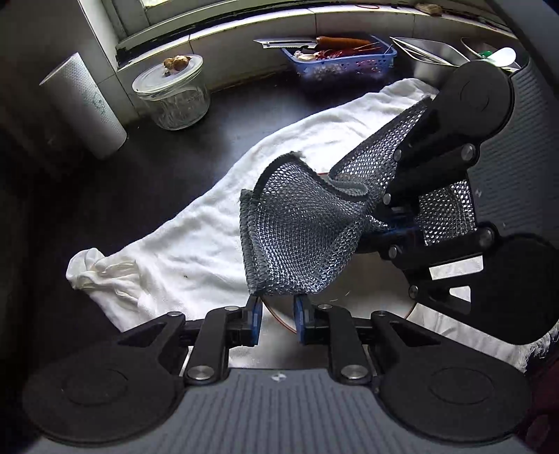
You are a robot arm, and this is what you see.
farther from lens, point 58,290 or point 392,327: Point 58,290.
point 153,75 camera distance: 28.6 cm.
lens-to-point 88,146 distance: 31.9 cm.
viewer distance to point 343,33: 33.7 cm.
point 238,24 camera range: 30.5 cm.
